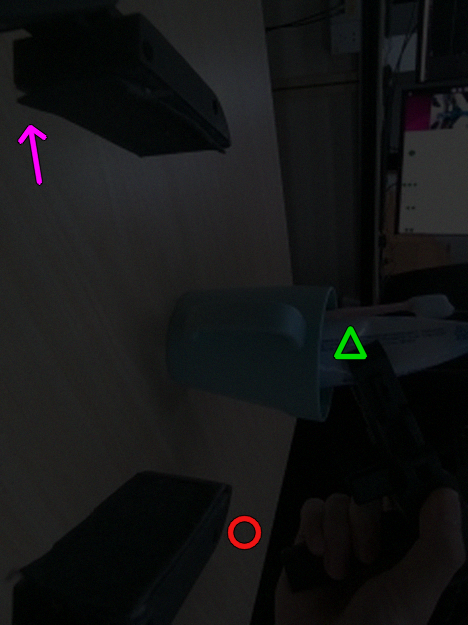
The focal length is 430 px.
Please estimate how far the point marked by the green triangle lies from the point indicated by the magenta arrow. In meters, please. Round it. 0.21 m
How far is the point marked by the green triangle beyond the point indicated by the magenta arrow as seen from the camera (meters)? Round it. 0.11 m
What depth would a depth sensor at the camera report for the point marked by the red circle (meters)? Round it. 0.48 m
